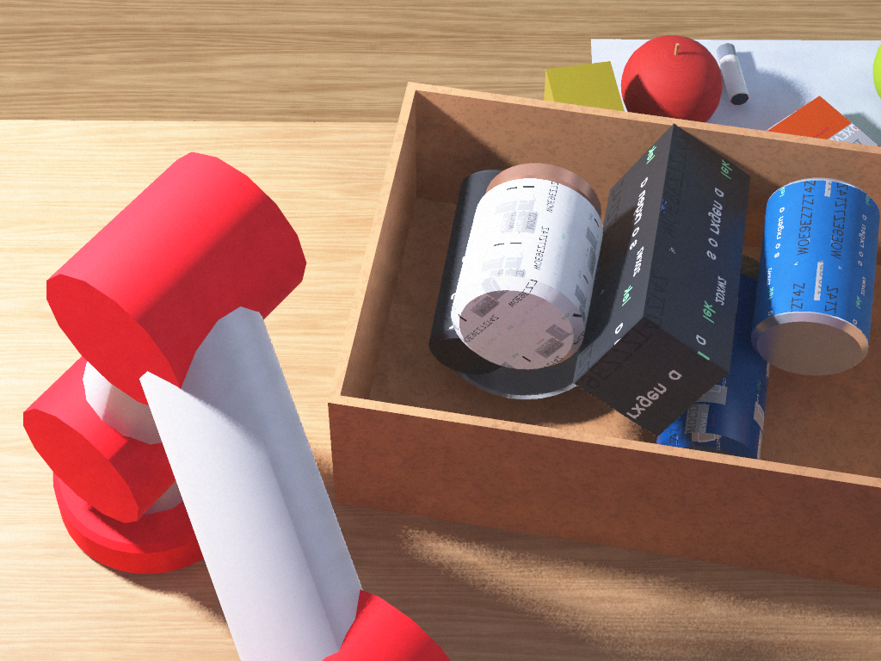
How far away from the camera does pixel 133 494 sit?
1.233 m

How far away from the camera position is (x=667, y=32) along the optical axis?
101.21 inches

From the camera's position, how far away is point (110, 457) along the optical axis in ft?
3.998

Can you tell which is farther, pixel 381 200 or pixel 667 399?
pixel 381 200

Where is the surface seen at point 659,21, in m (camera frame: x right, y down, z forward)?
(0.270, -0.381, 2.581)

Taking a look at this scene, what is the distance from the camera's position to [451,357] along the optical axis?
1367mm

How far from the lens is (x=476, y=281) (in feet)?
4.159

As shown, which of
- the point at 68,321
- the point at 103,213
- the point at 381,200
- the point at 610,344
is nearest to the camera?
the point at 68,321

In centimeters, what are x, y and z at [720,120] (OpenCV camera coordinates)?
(20.6, -15.4, 154.4)

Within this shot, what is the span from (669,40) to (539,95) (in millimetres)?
1014

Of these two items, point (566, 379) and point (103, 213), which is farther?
point (103, 213)

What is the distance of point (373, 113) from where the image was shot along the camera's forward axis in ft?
8.187

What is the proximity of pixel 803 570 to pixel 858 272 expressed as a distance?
191mm

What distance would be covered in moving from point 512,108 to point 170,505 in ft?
1.143

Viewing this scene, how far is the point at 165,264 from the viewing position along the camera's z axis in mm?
1063

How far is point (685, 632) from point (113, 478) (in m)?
0.367

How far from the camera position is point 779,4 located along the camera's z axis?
8.522 ft
